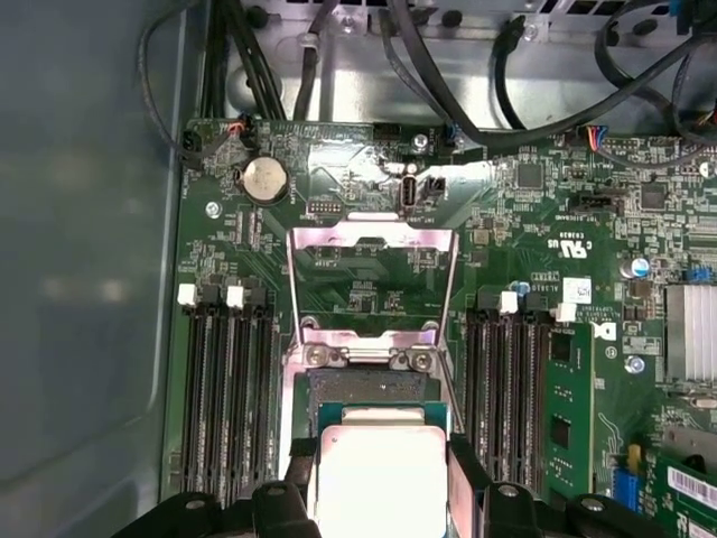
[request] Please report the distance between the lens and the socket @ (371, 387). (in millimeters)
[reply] 195 mm
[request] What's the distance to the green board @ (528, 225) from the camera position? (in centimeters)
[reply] 20.5 cm
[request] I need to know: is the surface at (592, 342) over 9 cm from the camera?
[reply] yes
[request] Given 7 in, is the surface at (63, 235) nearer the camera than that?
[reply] yes
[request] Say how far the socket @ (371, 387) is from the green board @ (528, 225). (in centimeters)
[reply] 10.3 cm
